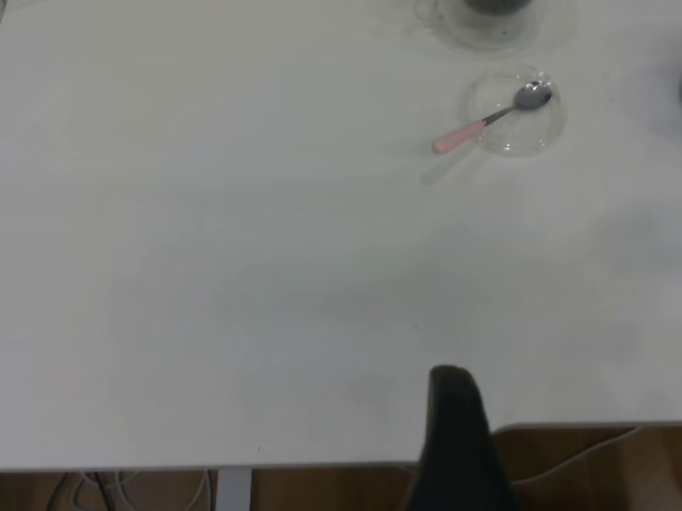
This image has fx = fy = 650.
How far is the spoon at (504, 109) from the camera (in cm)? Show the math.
Real size ≈ 12.2 cm
Opposite edges: (432, 146), (550, 87)
Size in pixels = √((550 - 432)² + (146 - 87)²) = 132 px
Depth = focal length · real size / size in pixels = 650 · 12.2 / 132 = 60.1 cm
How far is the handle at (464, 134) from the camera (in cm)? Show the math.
Real size ≈ 5.3 cm
Opposite edges: (433, 150), (485, 124)
Size in pixels = √((485 - 433)² + (150 - 124)²) = 58 px
Depth = focal length · real size / size in pixels = 650 · 5.3 / 58 = 59.4 cm
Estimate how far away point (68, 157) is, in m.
0.57
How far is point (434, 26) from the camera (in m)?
0.62
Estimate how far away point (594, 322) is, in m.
0.50
